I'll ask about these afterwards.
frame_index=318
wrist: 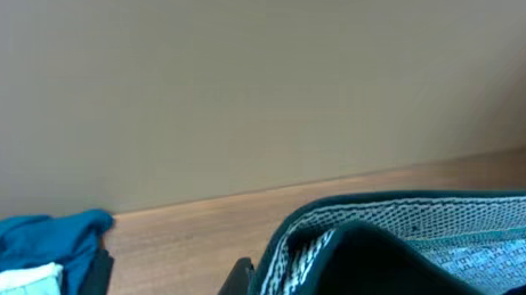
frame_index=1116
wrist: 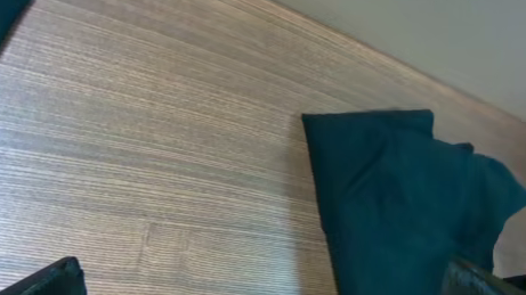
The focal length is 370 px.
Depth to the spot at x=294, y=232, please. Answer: 388 millimetres
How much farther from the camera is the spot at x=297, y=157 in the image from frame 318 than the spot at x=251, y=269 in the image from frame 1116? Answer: 427 millimetres
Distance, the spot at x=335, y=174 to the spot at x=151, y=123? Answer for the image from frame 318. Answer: 425 millimetres
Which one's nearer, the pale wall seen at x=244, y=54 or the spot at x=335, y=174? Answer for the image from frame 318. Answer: The pale wall seen at x=244, y=54
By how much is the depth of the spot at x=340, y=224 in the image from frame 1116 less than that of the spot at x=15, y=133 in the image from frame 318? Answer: 196 millimetres
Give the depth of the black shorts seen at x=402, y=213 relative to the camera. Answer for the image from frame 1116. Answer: 421 millimetres
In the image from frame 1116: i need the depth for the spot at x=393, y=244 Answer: 408 millimetres
